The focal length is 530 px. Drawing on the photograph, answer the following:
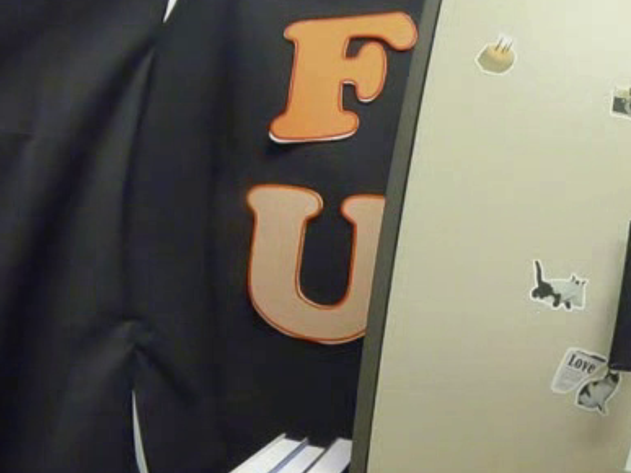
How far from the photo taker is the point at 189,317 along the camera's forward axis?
1.103 meters

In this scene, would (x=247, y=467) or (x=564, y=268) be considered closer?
(x=564, y=268)

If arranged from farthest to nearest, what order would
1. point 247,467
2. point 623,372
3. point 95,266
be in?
point 95,266, point 247,467, point 623,372

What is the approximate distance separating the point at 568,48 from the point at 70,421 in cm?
110.9

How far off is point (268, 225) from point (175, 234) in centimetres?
21.4

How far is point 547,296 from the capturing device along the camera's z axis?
1.428 feet

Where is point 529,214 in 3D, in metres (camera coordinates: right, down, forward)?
(0.193, -0.024, 0.445)

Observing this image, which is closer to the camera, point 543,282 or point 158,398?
point 543,282

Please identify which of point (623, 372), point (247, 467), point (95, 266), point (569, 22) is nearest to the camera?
point (623, 372)

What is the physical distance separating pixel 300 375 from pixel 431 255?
641mm

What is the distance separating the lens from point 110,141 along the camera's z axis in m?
1.006

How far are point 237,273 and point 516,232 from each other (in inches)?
28.49

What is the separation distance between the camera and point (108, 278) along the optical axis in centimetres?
102.2

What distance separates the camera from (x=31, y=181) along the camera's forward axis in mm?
834

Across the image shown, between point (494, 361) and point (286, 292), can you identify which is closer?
point (494, 361)

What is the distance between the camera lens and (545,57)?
0.450 metres

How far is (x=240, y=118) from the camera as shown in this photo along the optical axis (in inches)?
42.83

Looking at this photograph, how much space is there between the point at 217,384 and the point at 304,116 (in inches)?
26.27

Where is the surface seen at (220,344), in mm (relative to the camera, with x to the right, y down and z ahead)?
(-212, 259, 1097)

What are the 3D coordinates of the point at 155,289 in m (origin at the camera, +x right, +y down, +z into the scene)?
(-0.350, 0.123, 1.088)

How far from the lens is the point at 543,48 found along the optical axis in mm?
452

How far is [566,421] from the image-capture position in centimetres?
42.0

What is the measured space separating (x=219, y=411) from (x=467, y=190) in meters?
0.885
